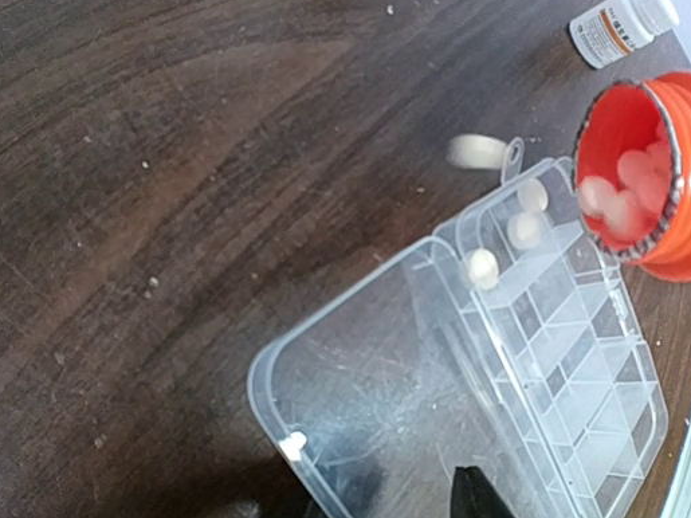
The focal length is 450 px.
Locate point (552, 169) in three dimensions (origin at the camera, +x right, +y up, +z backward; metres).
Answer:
(0.079, 0.035, -0.159)

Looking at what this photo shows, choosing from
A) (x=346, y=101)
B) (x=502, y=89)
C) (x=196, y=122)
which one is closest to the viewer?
(x=196, y=122)

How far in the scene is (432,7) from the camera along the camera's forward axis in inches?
5.99

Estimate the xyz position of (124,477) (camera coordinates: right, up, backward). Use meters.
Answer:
(-0.046, -0.044, -0.078)

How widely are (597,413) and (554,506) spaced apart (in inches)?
1.69

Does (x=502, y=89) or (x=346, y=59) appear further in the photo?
(x=502, y=89)

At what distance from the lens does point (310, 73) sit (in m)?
0.119

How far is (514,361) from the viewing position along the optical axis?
0.436ft

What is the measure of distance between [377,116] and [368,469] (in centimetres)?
9.7

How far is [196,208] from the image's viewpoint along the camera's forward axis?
0.319 ft

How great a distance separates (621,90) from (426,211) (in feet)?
0.213

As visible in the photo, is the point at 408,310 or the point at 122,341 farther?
the point at 408,310

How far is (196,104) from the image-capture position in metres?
0.101

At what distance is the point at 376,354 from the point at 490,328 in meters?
0.041

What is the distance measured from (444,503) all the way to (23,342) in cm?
11.2

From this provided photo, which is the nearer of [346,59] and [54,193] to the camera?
[54,193]

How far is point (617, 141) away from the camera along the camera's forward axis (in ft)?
0.277

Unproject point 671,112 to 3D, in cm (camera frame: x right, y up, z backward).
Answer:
(6.5, 3.0, -7.1)

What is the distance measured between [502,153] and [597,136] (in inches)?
2.60

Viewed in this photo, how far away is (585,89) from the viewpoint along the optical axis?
0.664 ft

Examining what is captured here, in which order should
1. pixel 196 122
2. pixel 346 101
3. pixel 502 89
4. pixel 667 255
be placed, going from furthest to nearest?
pixel 502 89 > pixel 346 101 > pixel 196 122 > pixel 667 255

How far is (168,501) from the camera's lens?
0.266 feet

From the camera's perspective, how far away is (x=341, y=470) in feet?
0.334
